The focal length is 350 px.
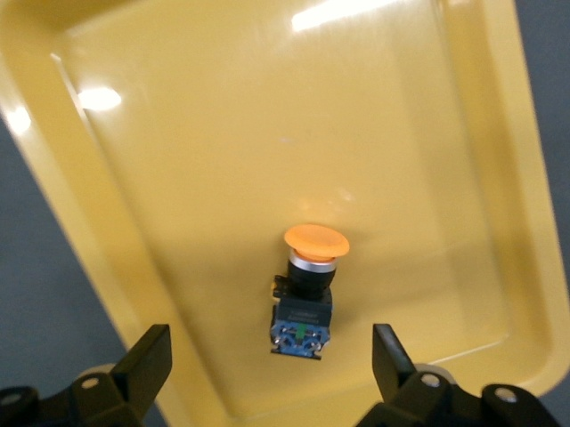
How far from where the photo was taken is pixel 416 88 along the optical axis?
20.2 centimetres

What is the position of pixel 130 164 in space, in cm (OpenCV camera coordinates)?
(-9.8, -3.2, 21.3)

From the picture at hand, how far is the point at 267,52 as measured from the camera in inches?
7.80

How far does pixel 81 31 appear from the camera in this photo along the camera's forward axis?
196mm

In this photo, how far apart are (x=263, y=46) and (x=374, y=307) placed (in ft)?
0.59

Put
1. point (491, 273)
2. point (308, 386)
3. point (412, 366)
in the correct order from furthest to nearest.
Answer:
point (308, 386)
point (491, 273)
point (412, 366)

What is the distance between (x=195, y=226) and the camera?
22.3 centimetres

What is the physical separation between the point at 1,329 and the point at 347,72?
0.969ft

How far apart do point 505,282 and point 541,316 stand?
0.03 m

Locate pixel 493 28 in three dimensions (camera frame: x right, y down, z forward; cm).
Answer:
(10.5, -9.5, 17.3)

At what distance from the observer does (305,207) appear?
22.0 centimetres

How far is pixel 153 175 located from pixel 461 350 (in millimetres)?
242

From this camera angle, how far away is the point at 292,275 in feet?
0.68

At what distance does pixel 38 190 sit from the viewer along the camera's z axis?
222mm

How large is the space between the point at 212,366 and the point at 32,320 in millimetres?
132

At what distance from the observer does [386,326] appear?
14.4cm

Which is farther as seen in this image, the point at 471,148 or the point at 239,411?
the point at 239,411

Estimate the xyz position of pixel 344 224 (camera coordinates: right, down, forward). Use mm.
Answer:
(36, 6, 222)

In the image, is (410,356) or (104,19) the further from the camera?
(410,356)

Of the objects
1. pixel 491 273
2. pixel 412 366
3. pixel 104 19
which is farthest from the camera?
pixel 491 273

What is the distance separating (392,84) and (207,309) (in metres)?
0.19

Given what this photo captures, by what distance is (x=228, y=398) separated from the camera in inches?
9.99

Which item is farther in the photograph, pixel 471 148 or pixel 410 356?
pixel 410 356
